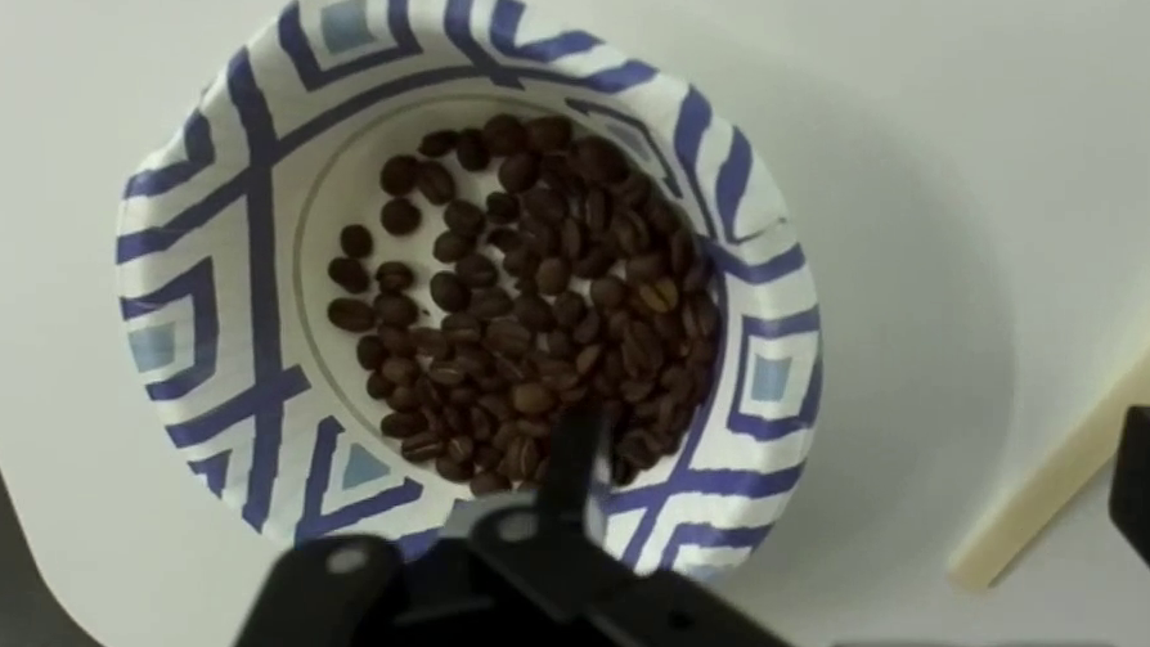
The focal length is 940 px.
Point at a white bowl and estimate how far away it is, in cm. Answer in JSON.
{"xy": [224, 290], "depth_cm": 20.7}
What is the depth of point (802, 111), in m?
0.20
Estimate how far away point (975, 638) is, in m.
0.24
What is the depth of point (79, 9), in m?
0.21
